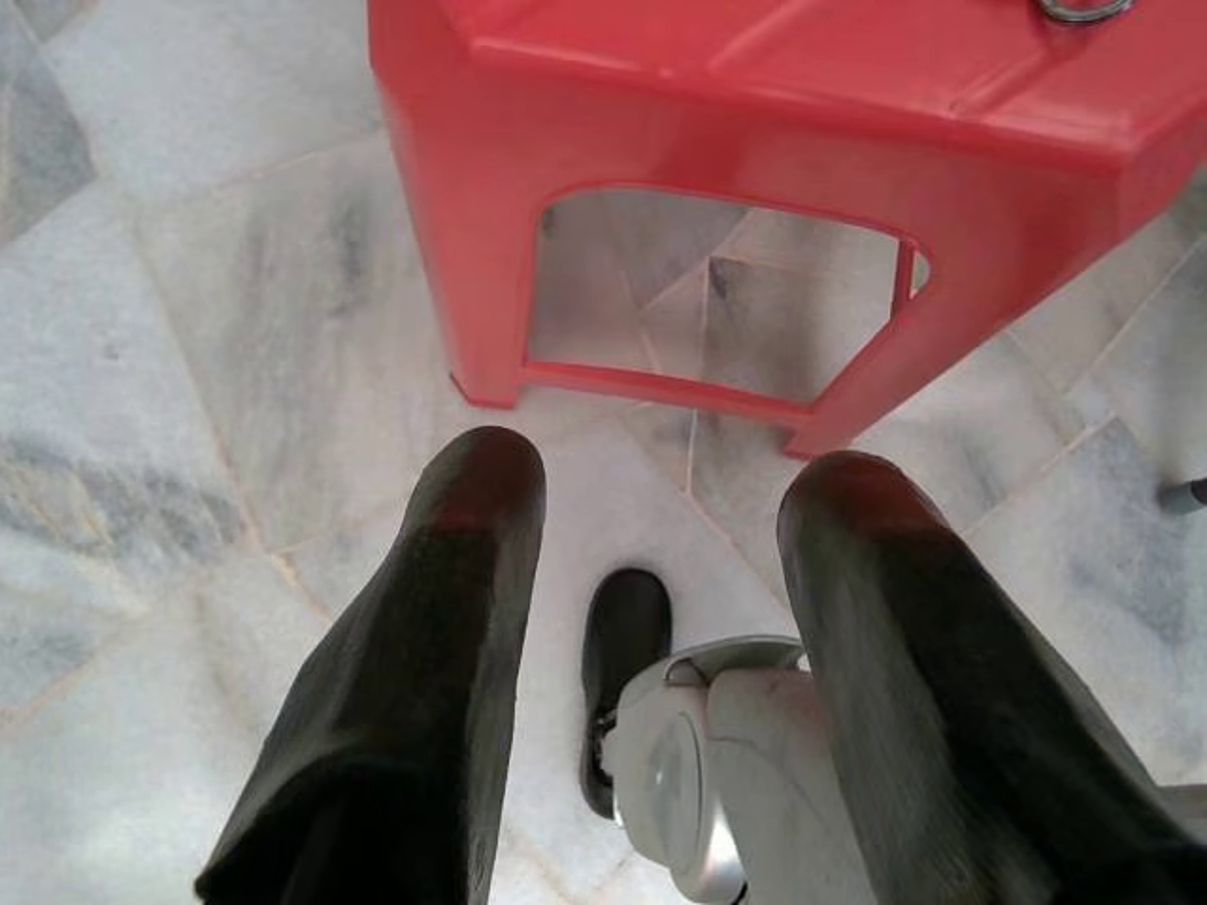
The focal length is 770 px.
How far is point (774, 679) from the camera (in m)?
0.256
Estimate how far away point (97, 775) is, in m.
0.625
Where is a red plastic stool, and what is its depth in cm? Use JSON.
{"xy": [1011, 140], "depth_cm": 22.5}
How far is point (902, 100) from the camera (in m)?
0.223
